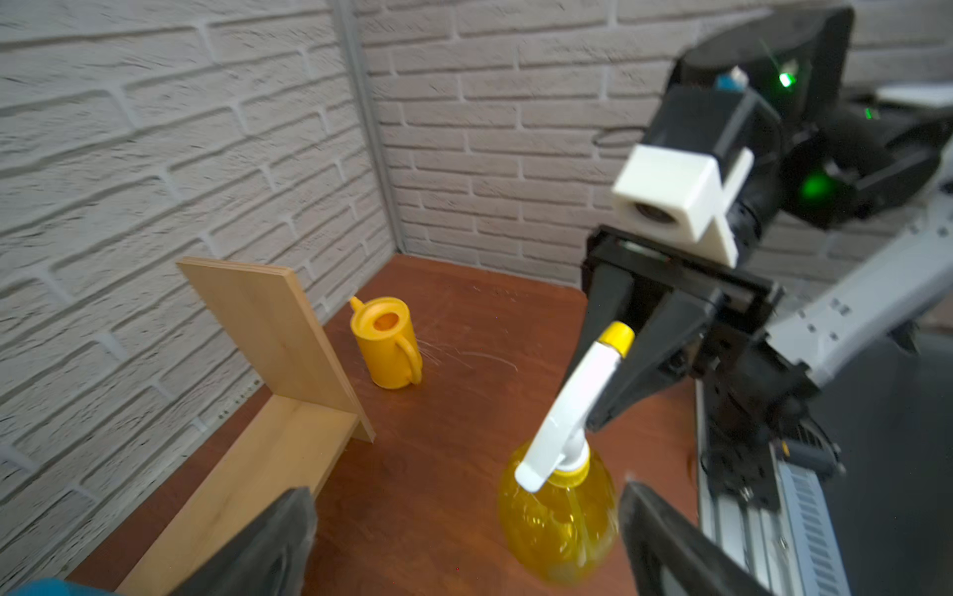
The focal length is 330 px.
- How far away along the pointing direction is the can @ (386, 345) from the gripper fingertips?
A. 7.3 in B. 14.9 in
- B
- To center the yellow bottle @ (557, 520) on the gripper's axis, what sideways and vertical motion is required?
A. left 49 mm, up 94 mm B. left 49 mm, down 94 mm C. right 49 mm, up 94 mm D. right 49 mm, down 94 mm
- D
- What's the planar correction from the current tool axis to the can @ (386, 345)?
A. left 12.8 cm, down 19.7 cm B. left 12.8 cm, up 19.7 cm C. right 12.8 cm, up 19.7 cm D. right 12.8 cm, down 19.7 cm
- A
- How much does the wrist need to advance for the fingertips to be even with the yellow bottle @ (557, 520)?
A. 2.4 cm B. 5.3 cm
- B
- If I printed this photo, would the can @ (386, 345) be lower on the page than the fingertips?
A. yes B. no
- B
